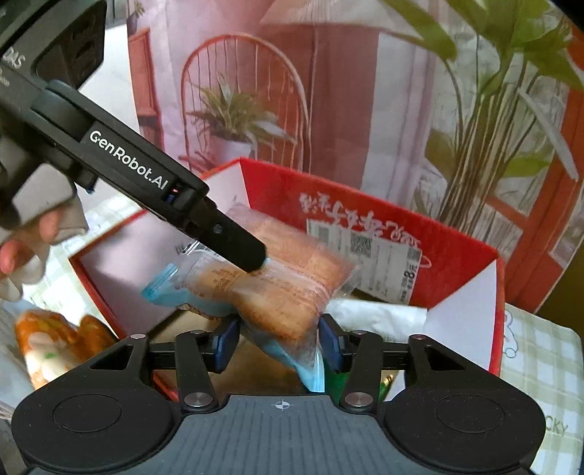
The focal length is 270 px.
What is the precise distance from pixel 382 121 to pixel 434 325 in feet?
1.025

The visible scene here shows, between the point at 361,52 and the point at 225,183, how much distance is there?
0.968 feet

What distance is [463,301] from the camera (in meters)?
0.212

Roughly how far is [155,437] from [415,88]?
0.442m

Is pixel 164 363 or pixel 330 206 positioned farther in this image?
pixel 330 206

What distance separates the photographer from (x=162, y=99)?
27.24 inches

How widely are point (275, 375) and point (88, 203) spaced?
2.552 ft

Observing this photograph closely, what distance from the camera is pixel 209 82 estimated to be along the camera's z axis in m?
0.544

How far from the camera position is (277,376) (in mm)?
240

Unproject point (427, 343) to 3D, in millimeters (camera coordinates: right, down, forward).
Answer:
(50, 31, 81)

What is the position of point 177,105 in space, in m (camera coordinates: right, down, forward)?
(-0.302, -0.432, 0.666)

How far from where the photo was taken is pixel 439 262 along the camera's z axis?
233 millimetres

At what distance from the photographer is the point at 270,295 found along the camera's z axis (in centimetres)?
13.5

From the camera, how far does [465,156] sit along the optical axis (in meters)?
0.312

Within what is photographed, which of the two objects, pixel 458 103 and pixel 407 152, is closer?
pixel 458 103

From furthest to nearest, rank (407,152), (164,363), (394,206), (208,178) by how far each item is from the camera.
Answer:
(407,152) → (208,178) → (394,206) → (164,363)

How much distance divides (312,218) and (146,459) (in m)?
0.287

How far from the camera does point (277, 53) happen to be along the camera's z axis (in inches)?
15.96

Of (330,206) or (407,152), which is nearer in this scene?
(330,206)

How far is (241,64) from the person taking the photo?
1.520ft

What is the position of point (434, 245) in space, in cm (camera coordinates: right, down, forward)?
(14.5, -0.9, 22.9)

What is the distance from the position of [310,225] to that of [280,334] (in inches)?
8.03

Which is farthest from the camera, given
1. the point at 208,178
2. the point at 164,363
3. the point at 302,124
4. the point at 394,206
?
the point at 302,124
